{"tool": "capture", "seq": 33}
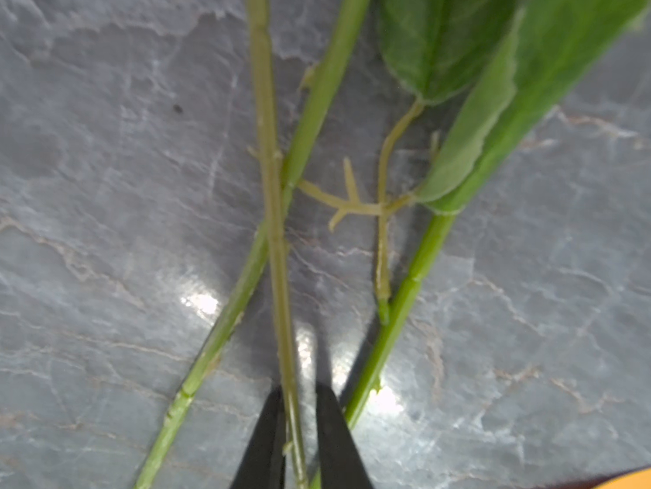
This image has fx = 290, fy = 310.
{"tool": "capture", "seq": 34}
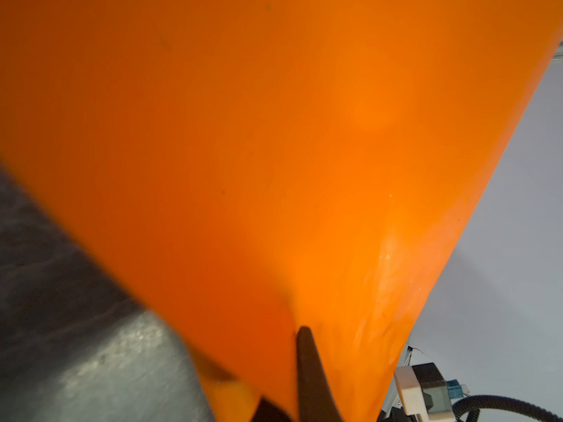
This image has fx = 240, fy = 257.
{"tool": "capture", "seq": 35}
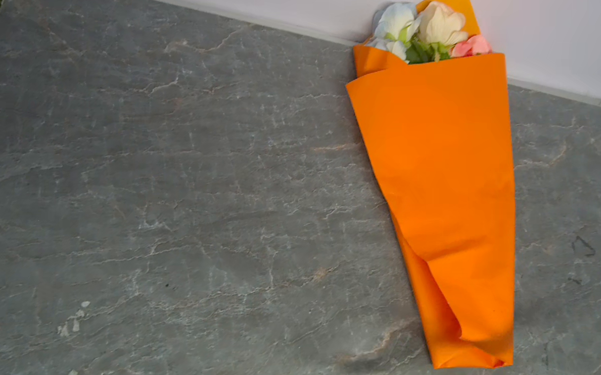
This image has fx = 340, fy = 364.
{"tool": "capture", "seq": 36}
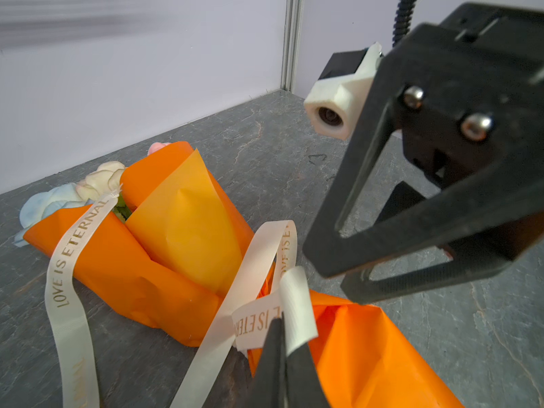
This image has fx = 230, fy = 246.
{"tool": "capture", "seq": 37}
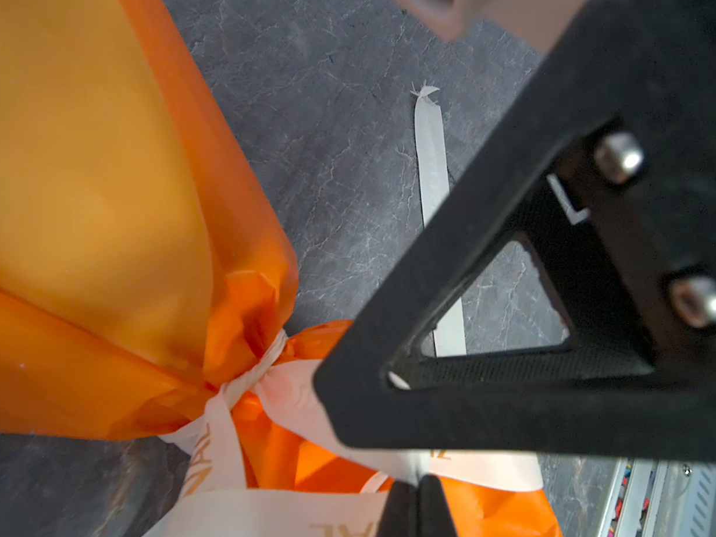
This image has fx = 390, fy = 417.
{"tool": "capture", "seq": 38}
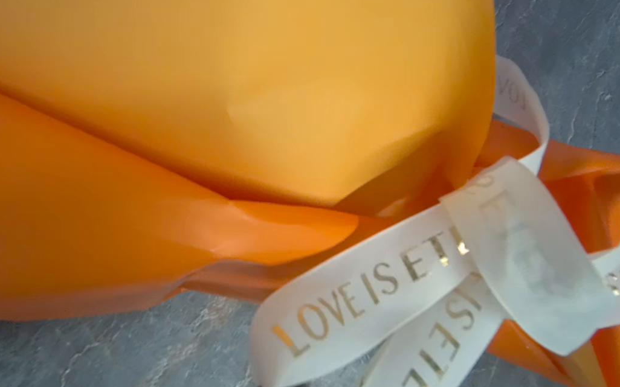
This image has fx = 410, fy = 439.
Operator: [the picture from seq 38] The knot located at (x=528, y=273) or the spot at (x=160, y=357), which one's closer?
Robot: The nearer one is the knot located at (x=528, y=273).
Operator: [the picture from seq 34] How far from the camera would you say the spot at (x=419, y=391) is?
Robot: About 0.228m from the camera.
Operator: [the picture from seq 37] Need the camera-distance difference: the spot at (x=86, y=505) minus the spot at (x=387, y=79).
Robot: Looks like -0.123m.
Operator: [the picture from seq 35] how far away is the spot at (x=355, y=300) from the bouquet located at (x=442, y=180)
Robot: Estimated: 0.208m.
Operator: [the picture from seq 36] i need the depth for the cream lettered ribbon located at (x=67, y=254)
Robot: The cream lettered ribbon located at (x=67, y=254) sits about 0.227m away.
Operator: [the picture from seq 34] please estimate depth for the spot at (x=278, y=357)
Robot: Somewhere near 0.078m.
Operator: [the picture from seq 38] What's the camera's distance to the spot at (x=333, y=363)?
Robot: Depth: 0.102m.
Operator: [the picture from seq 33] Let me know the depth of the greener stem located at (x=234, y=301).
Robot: About 0.081m.
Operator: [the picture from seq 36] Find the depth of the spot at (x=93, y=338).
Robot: The spot at (x=93, y=338) sits about 0.243m away.
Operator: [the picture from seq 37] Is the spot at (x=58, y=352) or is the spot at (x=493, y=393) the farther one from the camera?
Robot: The spot at (x=58, y=352), it's more distant.
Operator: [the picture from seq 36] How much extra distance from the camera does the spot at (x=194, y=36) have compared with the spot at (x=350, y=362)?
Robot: by 0.334m
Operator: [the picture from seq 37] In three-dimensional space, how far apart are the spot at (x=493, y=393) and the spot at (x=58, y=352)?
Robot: That's roughly 0.117m.
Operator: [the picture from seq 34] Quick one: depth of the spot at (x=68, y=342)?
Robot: Its depth is about 0.073m.
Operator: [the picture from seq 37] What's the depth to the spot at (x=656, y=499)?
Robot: Roughly 0.300m.
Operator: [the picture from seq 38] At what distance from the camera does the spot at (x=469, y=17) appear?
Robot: The spot at (x=469, y=17) sits about 0.109m away.
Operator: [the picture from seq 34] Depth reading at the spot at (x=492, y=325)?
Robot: Approximately 0.556m.
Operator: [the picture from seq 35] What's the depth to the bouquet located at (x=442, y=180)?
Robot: Roughly 0.483m from the viewpoint.
